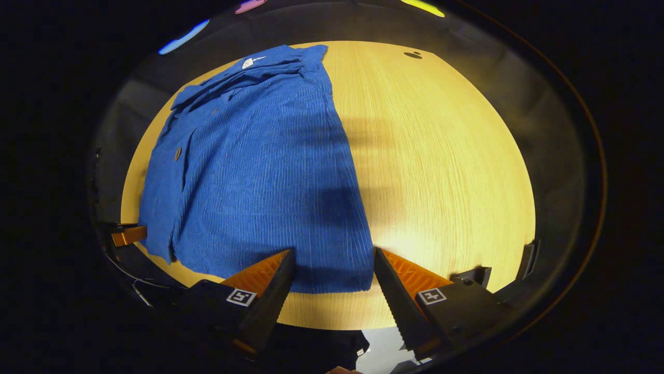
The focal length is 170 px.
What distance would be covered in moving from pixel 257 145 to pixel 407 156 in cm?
17.1

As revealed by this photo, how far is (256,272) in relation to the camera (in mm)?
99

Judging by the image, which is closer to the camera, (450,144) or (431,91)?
(450,144)

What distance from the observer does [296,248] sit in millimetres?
142

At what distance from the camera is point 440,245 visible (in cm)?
13.4

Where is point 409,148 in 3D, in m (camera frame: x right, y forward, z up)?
(0.087, 0.170, 0.055)

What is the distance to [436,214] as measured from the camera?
145 millimetres

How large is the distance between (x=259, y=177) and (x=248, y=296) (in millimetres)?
129

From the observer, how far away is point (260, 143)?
0.566ft

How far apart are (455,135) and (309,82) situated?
0.230 metres

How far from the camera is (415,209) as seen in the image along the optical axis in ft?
0.487

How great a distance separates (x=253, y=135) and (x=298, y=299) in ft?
0.715

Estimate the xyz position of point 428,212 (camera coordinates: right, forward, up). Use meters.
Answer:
(0.095, 0.146, -0.024)

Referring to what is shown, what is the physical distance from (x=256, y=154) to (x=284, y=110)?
7.7cm

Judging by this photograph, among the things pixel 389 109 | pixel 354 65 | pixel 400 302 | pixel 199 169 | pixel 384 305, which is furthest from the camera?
pixel 354 65

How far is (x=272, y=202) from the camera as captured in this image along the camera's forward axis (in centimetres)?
15.4

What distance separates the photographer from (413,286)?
0.263ft

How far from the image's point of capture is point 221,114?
6.82 inches

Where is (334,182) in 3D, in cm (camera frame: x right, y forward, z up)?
(0.1, 15.9, 0.9)

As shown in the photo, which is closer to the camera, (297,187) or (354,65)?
(297,187)

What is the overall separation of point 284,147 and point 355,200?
0.323 ft

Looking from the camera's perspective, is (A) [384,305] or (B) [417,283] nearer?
(B) [417,283]

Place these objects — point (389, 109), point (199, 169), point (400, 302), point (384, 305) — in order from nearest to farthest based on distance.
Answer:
point (400, 302), point (384, 305), point (199, 169), point (389, 109)
